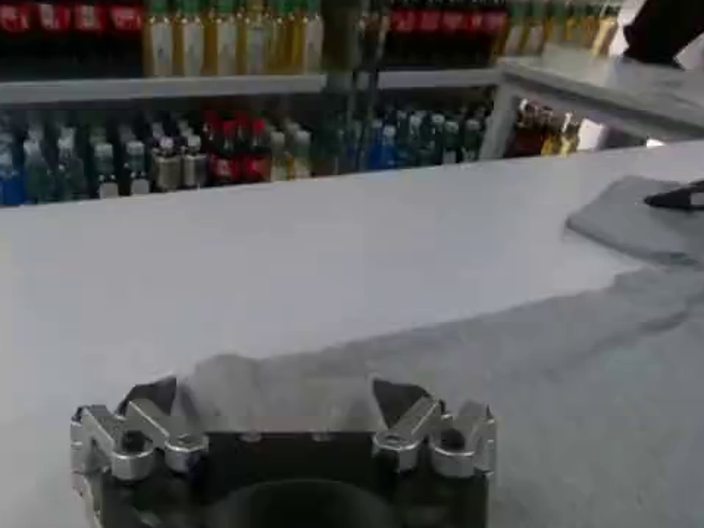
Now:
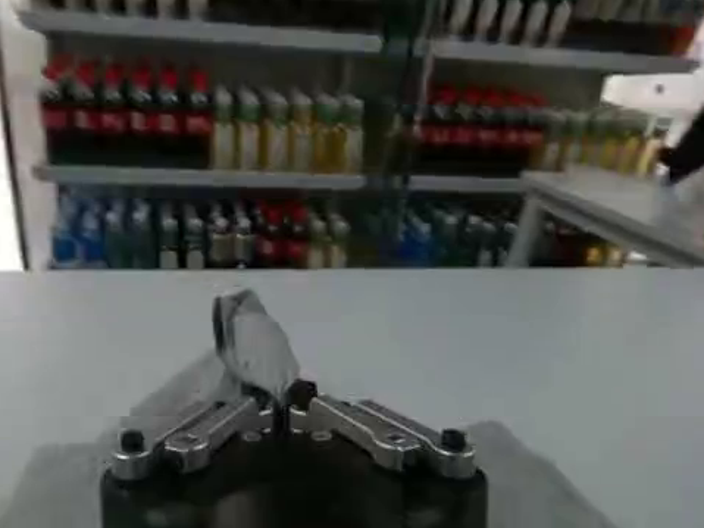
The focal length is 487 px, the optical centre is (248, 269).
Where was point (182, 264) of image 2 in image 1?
[125, 197]
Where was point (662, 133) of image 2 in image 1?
[614, 11]
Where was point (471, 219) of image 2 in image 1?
[434, 119]
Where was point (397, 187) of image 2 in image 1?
[362, 86]
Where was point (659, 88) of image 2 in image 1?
out of view
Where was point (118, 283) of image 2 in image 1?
[98, 217]
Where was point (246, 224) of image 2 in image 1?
[195, 142]
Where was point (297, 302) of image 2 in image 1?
[362, 217]
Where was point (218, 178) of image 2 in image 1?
[157, 88]
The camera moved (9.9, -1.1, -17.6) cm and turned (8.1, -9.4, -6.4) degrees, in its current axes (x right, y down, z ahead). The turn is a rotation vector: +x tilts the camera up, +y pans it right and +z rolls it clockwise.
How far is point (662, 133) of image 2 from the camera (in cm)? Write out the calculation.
Same point in image 1: (614, 11)
Lens distortion: small
Without the rotation = (614, 11) rotated by (-8.1, 9.4, 6.4) degrees = (755, 111)
Shift in x = 755 - 662 = 93 px
Pixels from centre = 755 - 248 = 507 px
Depth = (focal length * move right - pixels from centre * move ahead) / shift = (487 * 9.9 - 507 * (-17.6)) / 93 = (4821.3 - (-8923.2)) / 93 = 13744.5 / 93 = 147.8 cm
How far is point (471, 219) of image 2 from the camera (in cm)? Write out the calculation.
Same point in image 1: (434, 119)
Lens distortion: small
Without the rotation = (434, 119) rotated by (-8.1, 9.4, 6.4) degrees = (538, 210)
Shift in x = 538 - 471 = 67 px
Pixels from centre = 538 - 248 = 290 px
Depth = (focal length * move right - pixels from centre * move ahead) / shift = (487 * 9.9 - 290 * (-17.6)) / 67 = (4821.3 - (-5104)) / 67 = 9925.3 / 67 = 148.1 cm
